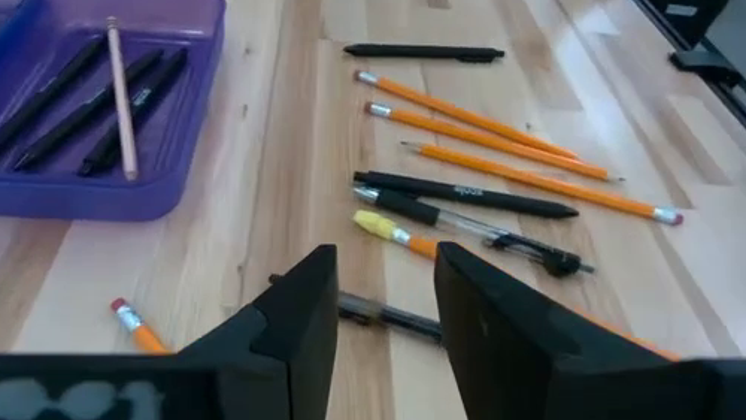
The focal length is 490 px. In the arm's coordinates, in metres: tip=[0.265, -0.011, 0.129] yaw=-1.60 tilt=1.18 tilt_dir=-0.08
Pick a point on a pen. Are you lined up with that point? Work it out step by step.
Pen: pixel (382, 311)
Going straight down, the gripper lands: below the picture
Error right in the picture ≈ 0.021 m
Error up in the picture ≈ 0.067 m
Picture right, in the arm's axes = (cos(yaw), sin(yaw)) = (cos(-1.60), sin(-1.60)) = (-0.029, -1.000)
Picture up, in the arm's axes = (-sin(yaw), cos(yaw)) = (1.000, -0.029)
Move = error right · picture right + error up · picture up = 0.021 · (-0.029, -1.000) + 0.067 · (1.000, -0.029) = (0.066, -0.023) m
New position = tip + move = (0.265, -0.011) + (0.066, -0.023) = (0.331, -0.034) m
Length of the move = √(0.066² + (-0.023)²) = 0.070 m
Lined up (within 0.02 m)? 0.070 ≥ 0.02, so no
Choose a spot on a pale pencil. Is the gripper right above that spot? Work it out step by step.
Pale pencil: pixel (121, 96)
Going straight down, the gripper lands: below the picture
Error right in the picture ≈ -0.149 m
Error up in the picture ≈ 0.206 m
Picture right, in the arm's axes = (cos(yaw), sin(yaw)) = (cos(-1.60), sin(-1.60)) = (-0.029, -1.000)
Picture up, in the arm's axes = (-sin(yaw), cos(yaw)) = (1.000, -0.029)
Move = error right · picture right + error up · picture up = -0.149 · (-0.029, -1.000) + 0.206 · (1.000, -0.029) = (0.210, 0.143) m
New position = tip + move = (0.265, -0.011) + (0.210, 0.143) = (0.475, 0.132) m
Length of the move = √(0.210² + 0.143²) = 0.254 m
Lined up (within 0.02 m)? 0.254 ≥ 0.02, so no
